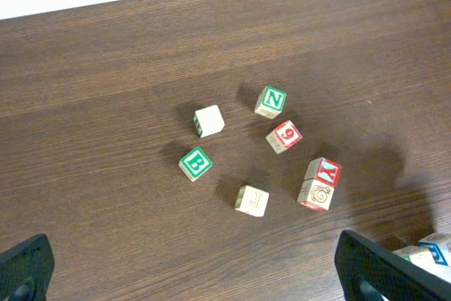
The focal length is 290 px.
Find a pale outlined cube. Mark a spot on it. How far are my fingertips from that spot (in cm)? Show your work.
Where the fingertips would meet: pixel (194, 248), depth ≈ 9.5 cm
Pale outlined cube: pixel (252, 197), depth ≈ 35.7 cm
Forward = object depth − fingertip depth = 35.7 − 9.5 = 26.2 cm
Right of the fingertips ≈ 6.9 cm
Down from the fingertips ≈ 3.0 cm
Distance = √(forward² + right² + down²) = √(26.2² + 6.9² + 3.0²) = 27.3 cm
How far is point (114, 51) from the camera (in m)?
0.422
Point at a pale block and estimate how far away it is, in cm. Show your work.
Position in the image: (208, 120)
Edges: (196, 125), (221, 116)
Size in the image = √((221 − 196)² + (125 − 116)²) = 27 px
Real size ≈ 3.5 cm
Depth = focal length × real size / size in the image = 290 × 3.5 / 27 = 37.6 cm
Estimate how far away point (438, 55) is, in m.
0.488
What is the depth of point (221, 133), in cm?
40.8
